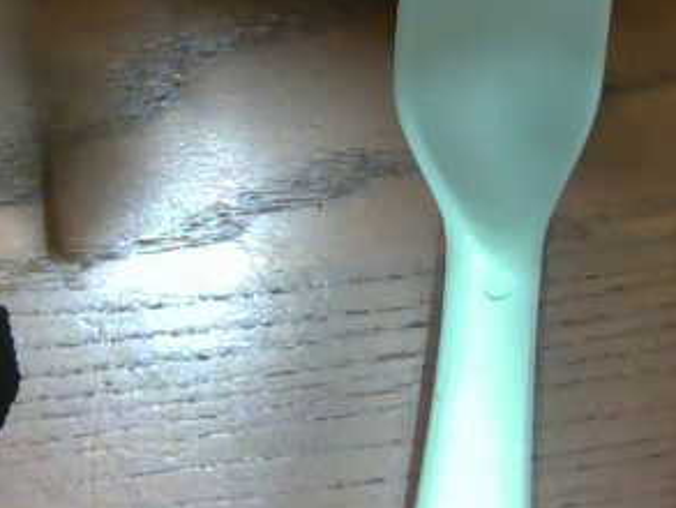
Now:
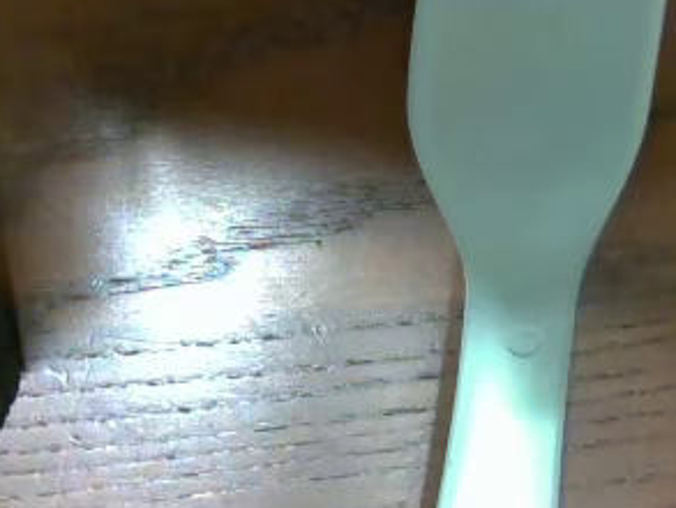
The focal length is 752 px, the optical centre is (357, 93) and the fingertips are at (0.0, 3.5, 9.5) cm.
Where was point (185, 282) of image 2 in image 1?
[203, 243]
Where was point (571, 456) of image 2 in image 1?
[544, 396]
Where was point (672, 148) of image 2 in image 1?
[624, 119]
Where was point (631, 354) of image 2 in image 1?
[596, 302]
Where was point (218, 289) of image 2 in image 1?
[231, 249]
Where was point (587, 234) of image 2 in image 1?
[549, 197]
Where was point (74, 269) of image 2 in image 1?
[106, 232]
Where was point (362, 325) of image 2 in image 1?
[358, 279]
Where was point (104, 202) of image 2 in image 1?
[133, 172]
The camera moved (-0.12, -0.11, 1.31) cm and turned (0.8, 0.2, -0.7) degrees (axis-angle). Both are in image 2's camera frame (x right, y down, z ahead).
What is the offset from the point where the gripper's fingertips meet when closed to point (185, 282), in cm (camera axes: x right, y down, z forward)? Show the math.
Same point in image 1: (203, 243)
Lens distortion: small
Corrected for the turn = (203, 243) rotated by (-0.8, -0.2, 0.7) degrees = (198, 252)
Disparity in y = 252 - 282 = -30 px
Pixels from centre = 252 - 93 = 159 px
Depth = (focal length × move down - pixels from centre × move ahead) / disparity = (752 × (-0.11) - 159 × 1.31) / (-30) = (-82.72 - 208.29) / (-30) = -291.01 / (-30) = 9.7 cm
Right of the camera = (x - centre x) × depth / focal length = (185 - 357) × 9.7 / 752 = -2.2 cm
Down from the camera = (y - centre y) × depth / focal length = (282 - 93) × 9.7 / 752 = 2.4 cm
From the fingertips = (right, down, depth) - fingertips = (-2.2, 2.4, 9.7) - (0.0, 3.5, 9.5) = (-2.2, -1.1, 0.2) cm
Between the fingers? maybe
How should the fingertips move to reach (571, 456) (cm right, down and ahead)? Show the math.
Same point in image 1: (544, 396)
Lens distortion: small
Corrected for the turn = (544, 396) rotated by (-0.8, -0.2, 0.7) degrees = (538, 410)
Disparity in y = 410 - 456 = -46 px
Pixels from centre = 410 - 93 = 317 px
Depth = (focal length × move down - pixels from centre × move ahead) / disparity = (752 × (-0.11) - 317 × 1.31) / (-46) = (-82.72 - 415.27) / (-46) = -497.99 / (-46) = 10.8 cm
Right of the camera = (x - centre x) × depth / focal length = (571 - 357) × 10.8 / 752 = 3.1 cm
Down from the camera = (y - centre y) × depth / focal length = (456 - 93) × 10.8 / 752 = 5.2 cm
From the fingertips = (right, down, depth) - fingertips = (3.1, 5.2, 10.8) - (0.0, 3.5, 9.5) = (3.1, 1.7, 1.3) cm
Between the fingers? no
